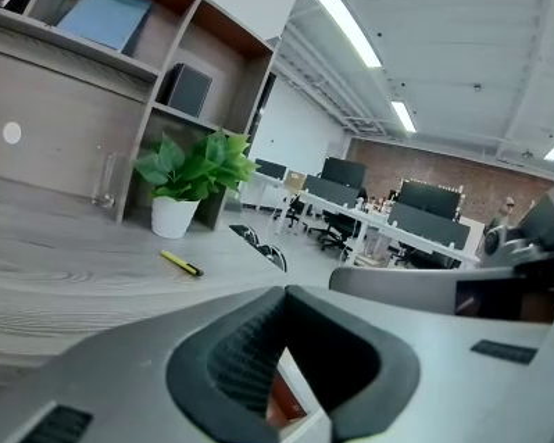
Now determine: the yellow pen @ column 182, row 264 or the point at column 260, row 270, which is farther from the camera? The point at column 260, row 270.
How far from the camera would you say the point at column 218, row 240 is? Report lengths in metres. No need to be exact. Approx. 0.54 metres.
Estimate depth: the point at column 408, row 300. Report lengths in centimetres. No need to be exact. Approx. 9 centimetres.
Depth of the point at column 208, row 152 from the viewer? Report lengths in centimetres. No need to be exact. Approx. 40 centimetres.
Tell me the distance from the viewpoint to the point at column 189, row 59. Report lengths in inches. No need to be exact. Approx. 17 inches.
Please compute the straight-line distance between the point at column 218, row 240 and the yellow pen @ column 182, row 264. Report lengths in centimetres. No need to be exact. Approx. 18 centimetres.
